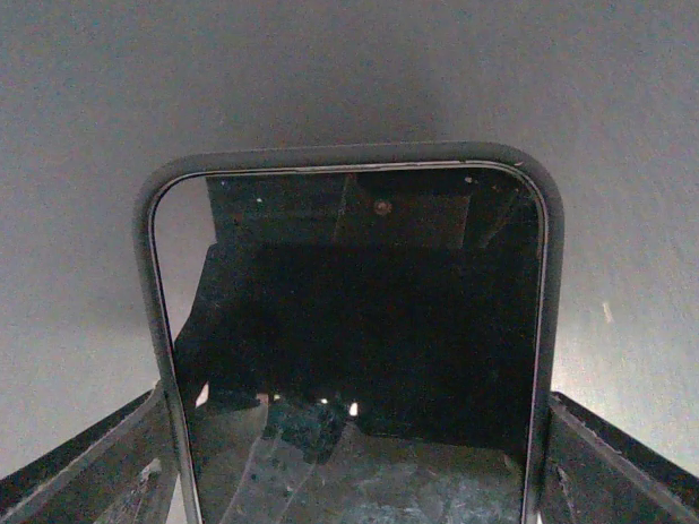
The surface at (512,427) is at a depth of 8.2 centimeters.
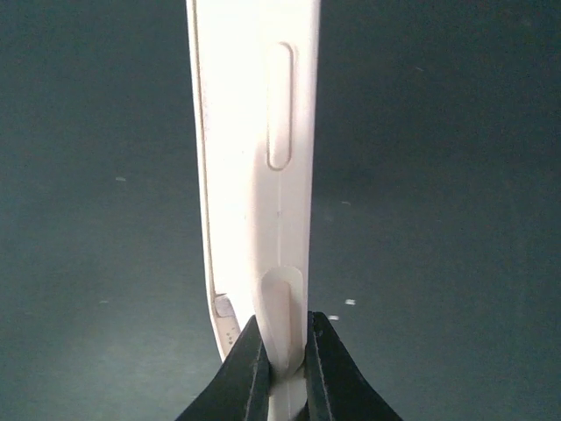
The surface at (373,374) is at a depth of 20.4 centimeters.
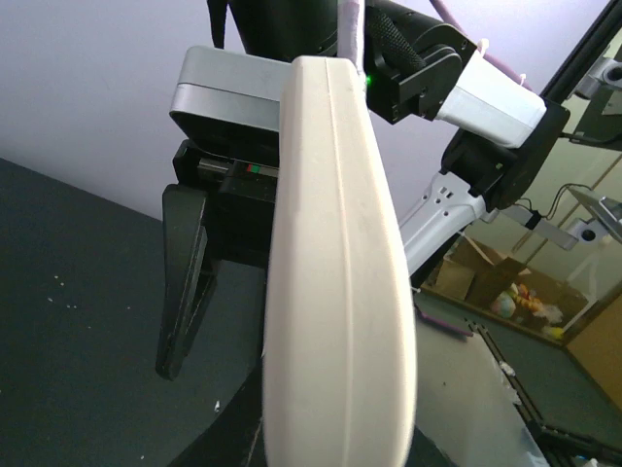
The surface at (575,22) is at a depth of 60.8 centimeters.
